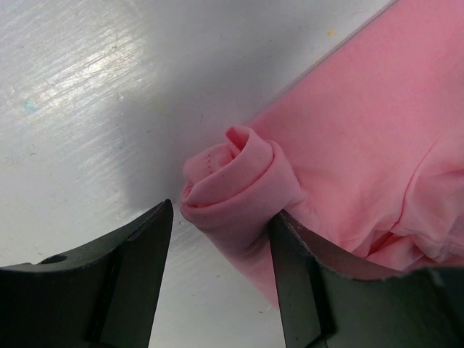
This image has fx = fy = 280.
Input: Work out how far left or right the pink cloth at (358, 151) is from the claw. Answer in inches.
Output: Just about 3.1 inches to the right.
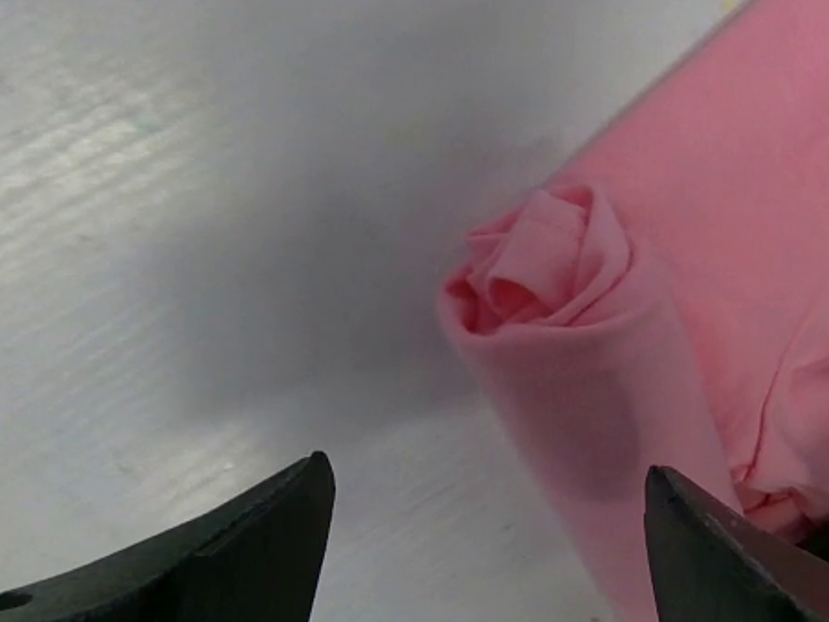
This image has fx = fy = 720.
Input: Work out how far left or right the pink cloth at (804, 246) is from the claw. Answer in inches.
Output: Just about 3.6 inches to the right.
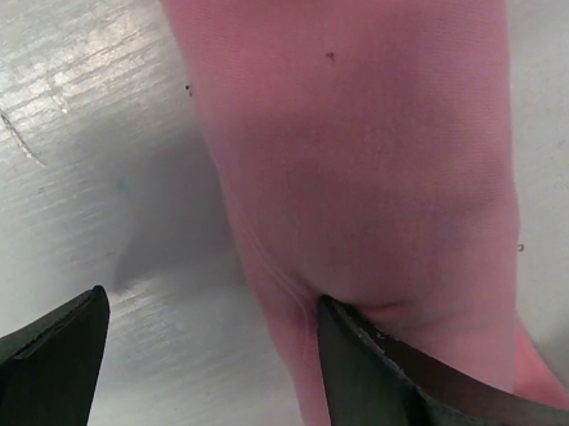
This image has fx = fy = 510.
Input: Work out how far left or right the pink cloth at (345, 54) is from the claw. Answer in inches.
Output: Just about 1.4 inches to the right.
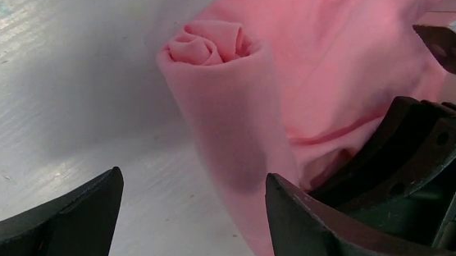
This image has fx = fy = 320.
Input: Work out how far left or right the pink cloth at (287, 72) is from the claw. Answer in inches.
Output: Just about 2.2 inches to the right.
